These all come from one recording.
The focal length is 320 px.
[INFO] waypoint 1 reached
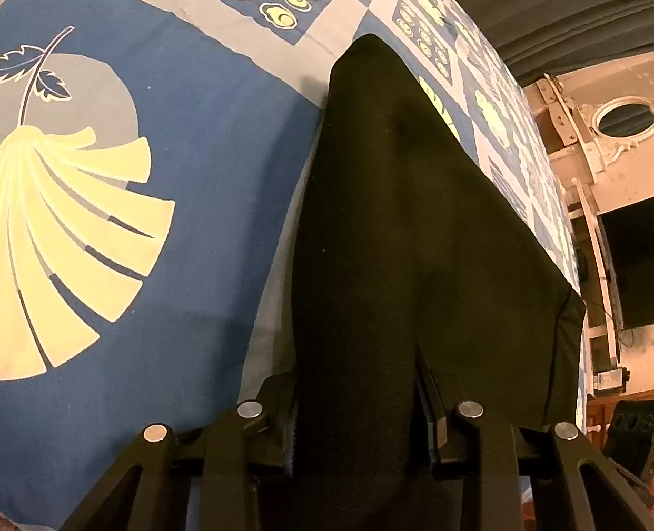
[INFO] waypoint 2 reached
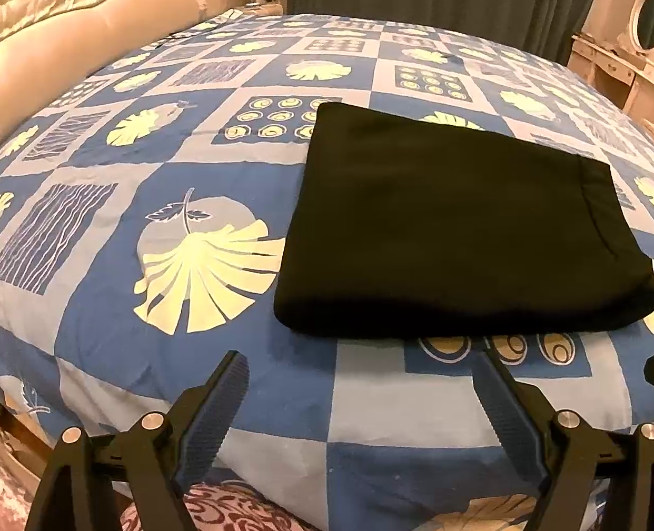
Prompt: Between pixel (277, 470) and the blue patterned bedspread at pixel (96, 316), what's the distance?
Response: About 16.9 centimetres.

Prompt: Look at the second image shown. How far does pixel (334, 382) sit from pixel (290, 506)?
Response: I'd say 8.2 centimetres.

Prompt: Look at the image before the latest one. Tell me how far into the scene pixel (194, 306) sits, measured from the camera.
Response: Close to 11.4 centimetres.

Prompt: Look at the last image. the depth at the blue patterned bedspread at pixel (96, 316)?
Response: Roughly 19.6 centimetres from the viewpoint.

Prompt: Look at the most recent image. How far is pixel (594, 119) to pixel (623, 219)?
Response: Around 62.0 centimetres.

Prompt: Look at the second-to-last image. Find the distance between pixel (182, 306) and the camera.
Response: Roughly 11.1 centimetres from the viewpoint.

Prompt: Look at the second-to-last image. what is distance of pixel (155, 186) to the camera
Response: Its depth is about 11.4 centimetres.

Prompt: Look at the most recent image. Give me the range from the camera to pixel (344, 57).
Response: About 61.0 centimetres from the camera.

